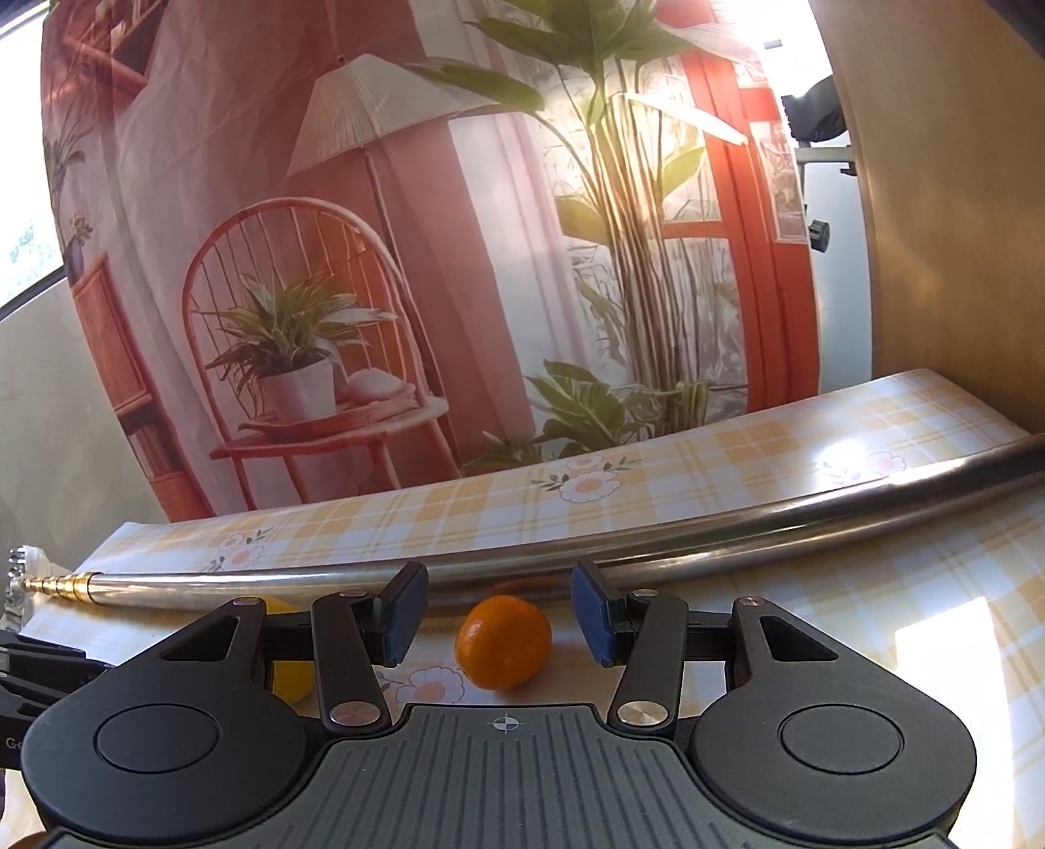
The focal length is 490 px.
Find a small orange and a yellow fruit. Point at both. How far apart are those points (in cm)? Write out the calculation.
Small orange: at (503, 642), depth ≈ 17.5 cm
Yellow fruit: at (287, 680), depth ≈ 17.4 cm
Offset in the image plane ≈ 9.2 cm
Depth offset = 17.5 − 17.4 = 0.1 cm
Total distance = √(offset in the image plane² + depth offset²) = √(9.2² + 0.1²) = 9.2 cm
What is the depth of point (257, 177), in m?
0.537
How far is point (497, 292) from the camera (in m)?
0.581
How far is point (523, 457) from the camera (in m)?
0.691
